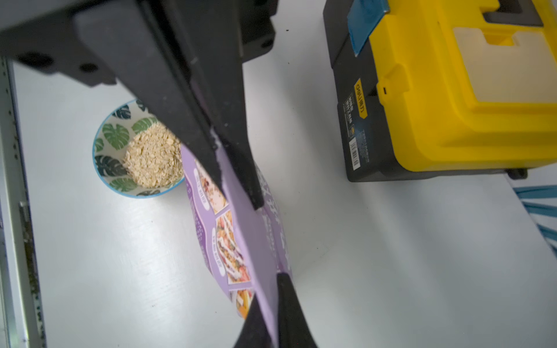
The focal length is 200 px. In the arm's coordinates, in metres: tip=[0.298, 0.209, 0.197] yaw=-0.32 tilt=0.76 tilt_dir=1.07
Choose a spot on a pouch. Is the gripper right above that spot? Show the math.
Pouch: pixel (241, 241)
Where the gripper would land: (251, 248)
Error right in the picture ~ -0.018 m
Error up in the picture ~ 0.018 m
Picture right, in the arm's axes = (cos(yaw), sin(yaw)) = (cos(-0.32), sin(-0.32)) = (0.949, -0.315)
Picture up, in the arm's axes = (-sin(yaw), cos(yaw)) = (0.315, 0.949)
Move = error right * picture right + error up * picture up = -0.018 * (0.949, -0.315) + 0.018 * (0.315, 0.949) = (-0.011, 0.023) m
Target = tip + move = (0.298, 0.209) + (-0.011, 0.023) = (0.287, 0.232) m
Length of the move = sqrt((-0.011)**2 + 0.023**2) = 0.025 m
Lined up (within 0.02 m)? 0.025 >= 0.02, so no
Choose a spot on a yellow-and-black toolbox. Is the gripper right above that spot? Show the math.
Yellow-and-black toolbox: pixel (452, 90)
Where the gripper would land: (251, 248)
Error right in the picture ~ 0.136 m
Error up in the picture ~ 0.120 m
Picture right, in the arm's axes = (cos(yaw), sin(yaw)) = (cos(-0.32), sin(-0.32)) = (0.949, -0.315)
Picture up, in the arm's axes = (-sin(yaw), cos(yaw)) = (0.315, 0.949)
Move = error right * picture right + error up * picture up = 0.136 * (0.949, -0.315) + 0.120 * (0.315, 0.949) = (0.167, 0.071) m
Target = tip + move = (0.298, 0.209) + (0.167, 0.071) = (0.465, 0.280) m
Length of the move = sqrt(0.167**2 + 0.071**2) = 0.181 m
Lined up (within 0.02 m)? 0.181 >= 0.02, so no
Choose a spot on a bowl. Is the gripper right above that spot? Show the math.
Bowl: pixel (104, 168)
Where the gripper would land: (251, 248)
Error right in the picture ~ -0.178 m
Error up in the picture ~ 0.085 m
Picture right, in the arm's axes = (cos(yaw), sin(yaw)) = (cos(-0.32), sin(-0.32)) = (0.949, -0.315)
Picture up, in the arm's axes = (-sin(yaw), cos(yaw)) = (0.315, 0.949)
Move = error right * picture right + error up * picture up = -0.178 * (0.949, -0.315) + 0.085 * (0.315, 0.949) = (-0.142, 0.137) m
Target = tip + move = (0.298, 0.209) + (-0.142, 0.137) = (0.156, 0.346) m
Length of the move = sqrt((-0.142)**2 + 0.137**2) = 0.197 m
Lined up (within 0.02 m)? 0.197 >= 0.02, so no
